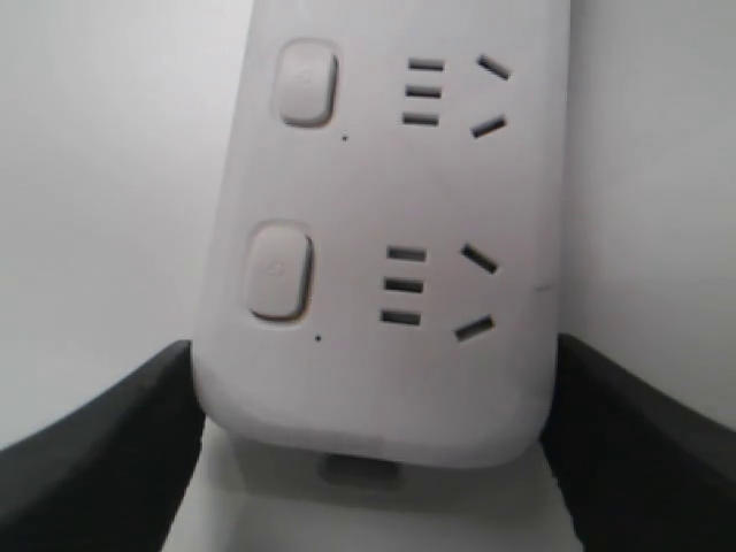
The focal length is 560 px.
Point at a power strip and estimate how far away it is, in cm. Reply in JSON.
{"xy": [380, 309], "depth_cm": 10.9}
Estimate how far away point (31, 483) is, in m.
0.067
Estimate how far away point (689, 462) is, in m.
0.070
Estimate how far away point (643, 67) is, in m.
0.153
